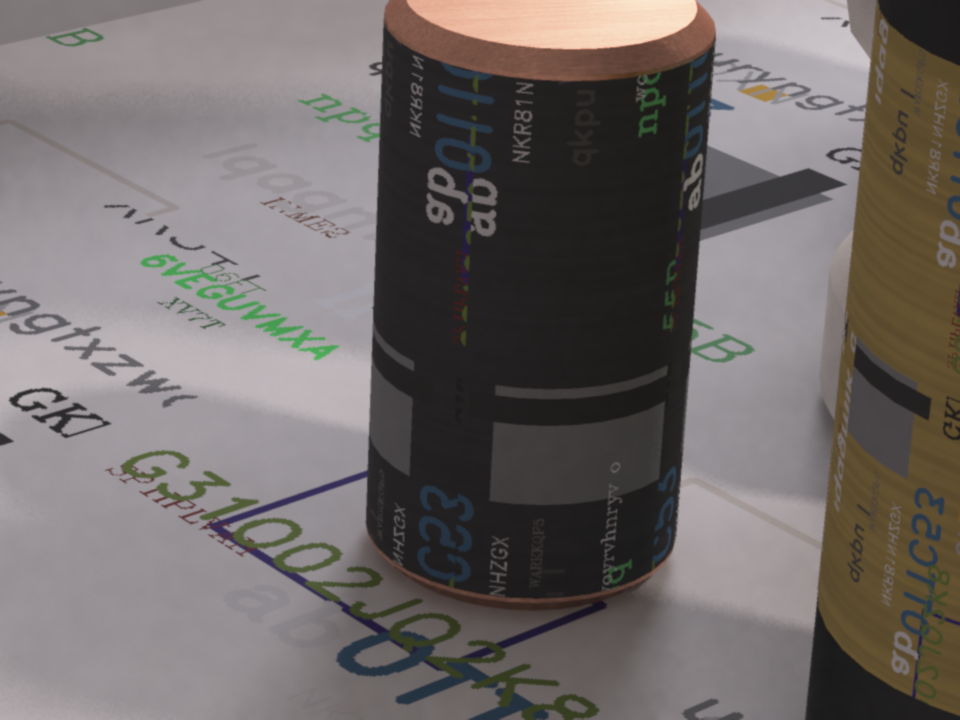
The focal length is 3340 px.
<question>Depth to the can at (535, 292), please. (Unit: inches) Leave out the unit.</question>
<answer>25.7</answer>
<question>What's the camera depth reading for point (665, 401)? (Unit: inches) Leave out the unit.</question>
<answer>26.7</answer>
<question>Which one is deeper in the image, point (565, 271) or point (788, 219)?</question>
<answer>point (788, 219)</answer>
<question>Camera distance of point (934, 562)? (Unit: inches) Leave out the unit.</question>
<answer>22.5</answer>
